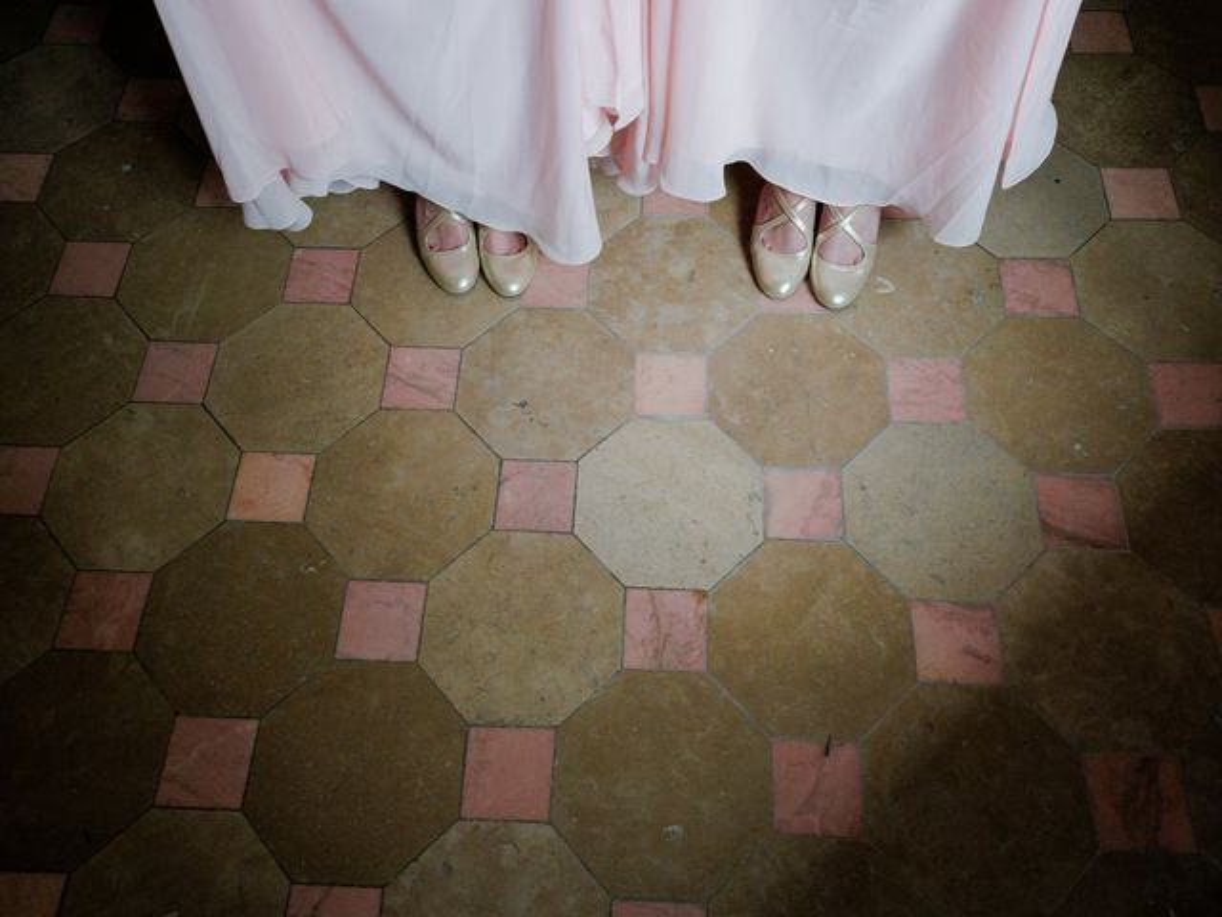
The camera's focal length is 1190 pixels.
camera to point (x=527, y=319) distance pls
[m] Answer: 1.595 metres
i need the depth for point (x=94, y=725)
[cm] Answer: 137.6 centimetres
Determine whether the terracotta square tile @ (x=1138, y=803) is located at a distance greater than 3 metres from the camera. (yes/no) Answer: no
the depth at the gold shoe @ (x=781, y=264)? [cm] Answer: 157.0 centimetres
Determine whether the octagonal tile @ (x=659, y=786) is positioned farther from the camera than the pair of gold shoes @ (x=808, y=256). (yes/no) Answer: no
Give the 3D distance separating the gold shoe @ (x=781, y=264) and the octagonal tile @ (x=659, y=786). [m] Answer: 0.687 metres
